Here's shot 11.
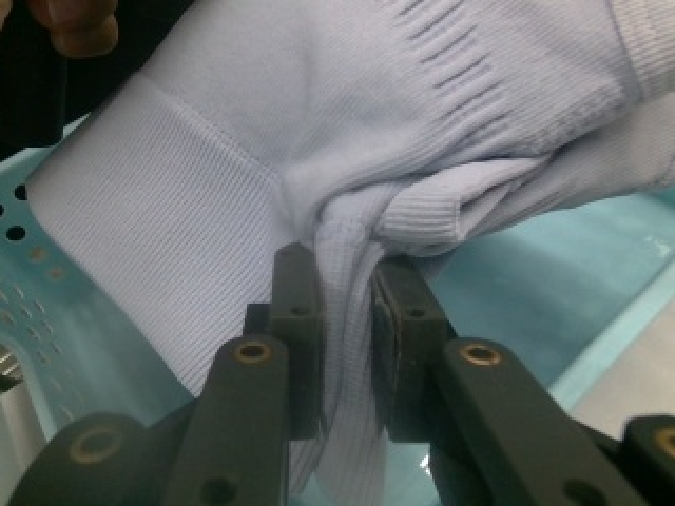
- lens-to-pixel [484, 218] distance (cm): 9
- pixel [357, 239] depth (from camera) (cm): 9
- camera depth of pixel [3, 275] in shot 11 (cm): 19
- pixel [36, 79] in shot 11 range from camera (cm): 14
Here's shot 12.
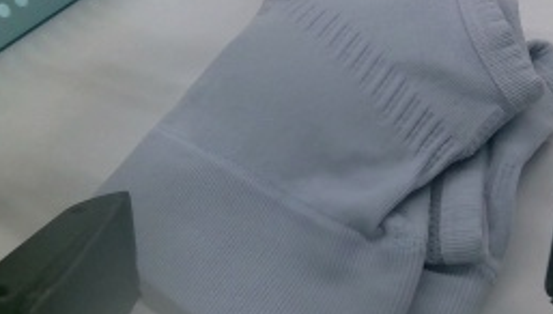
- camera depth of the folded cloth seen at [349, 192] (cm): 16
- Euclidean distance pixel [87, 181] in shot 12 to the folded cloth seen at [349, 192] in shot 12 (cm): 15
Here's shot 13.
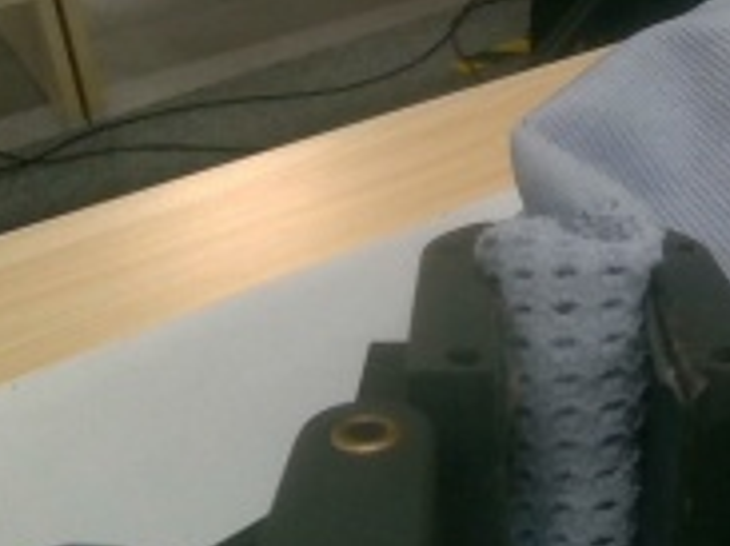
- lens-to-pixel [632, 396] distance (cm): 9
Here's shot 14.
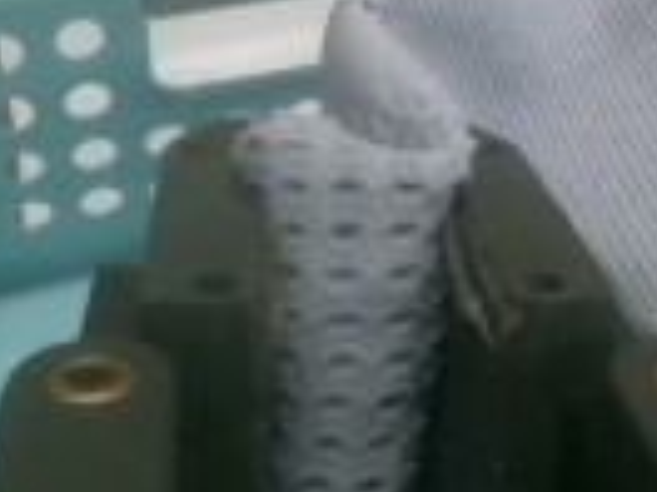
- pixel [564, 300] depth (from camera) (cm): 8
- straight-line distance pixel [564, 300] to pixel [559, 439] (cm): 1
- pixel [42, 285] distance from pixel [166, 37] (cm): 7
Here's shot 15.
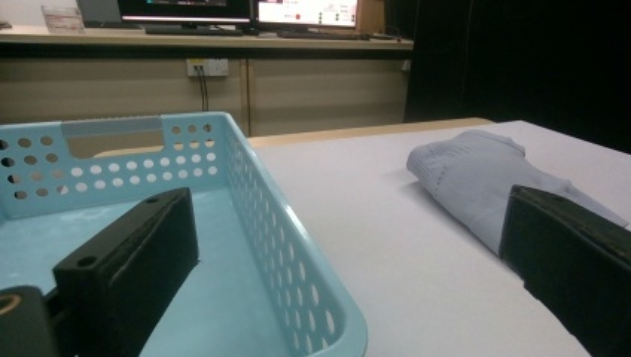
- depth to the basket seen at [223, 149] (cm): 34
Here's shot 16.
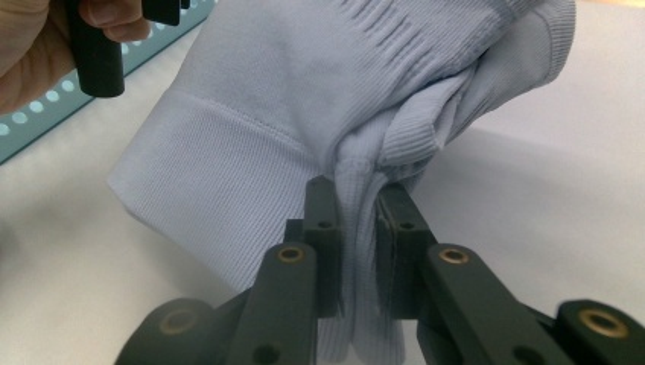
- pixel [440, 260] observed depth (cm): 7
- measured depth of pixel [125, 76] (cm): 33
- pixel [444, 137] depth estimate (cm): 9
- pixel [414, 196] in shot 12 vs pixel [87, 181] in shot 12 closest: pixel [414, 196] in shot 12
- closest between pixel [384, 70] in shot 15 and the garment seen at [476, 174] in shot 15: garment seen at [476, 174] in shot 15
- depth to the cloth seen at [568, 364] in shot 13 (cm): 9
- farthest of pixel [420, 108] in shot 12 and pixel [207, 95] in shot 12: pixel [207, 95] in shot 12
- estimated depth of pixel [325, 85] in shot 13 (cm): 162
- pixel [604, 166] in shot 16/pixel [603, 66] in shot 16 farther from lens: pixel [603, 66] in shot 16
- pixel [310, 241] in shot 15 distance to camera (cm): 15
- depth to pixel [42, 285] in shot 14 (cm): 24
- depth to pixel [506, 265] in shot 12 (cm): 17
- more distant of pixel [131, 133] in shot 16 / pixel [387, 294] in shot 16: pixel [131, 133] in shot 16
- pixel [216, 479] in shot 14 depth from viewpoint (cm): 8
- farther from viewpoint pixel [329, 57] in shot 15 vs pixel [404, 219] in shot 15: pixel [329, 57] in shot 15
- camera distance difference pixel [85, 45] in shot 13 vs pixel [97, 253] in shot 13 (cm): 103
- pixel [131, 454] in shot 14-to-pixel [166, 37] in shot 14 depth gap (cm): 16
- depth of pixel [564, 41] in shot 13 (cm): 146
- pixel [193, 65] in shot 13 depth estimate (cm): 164
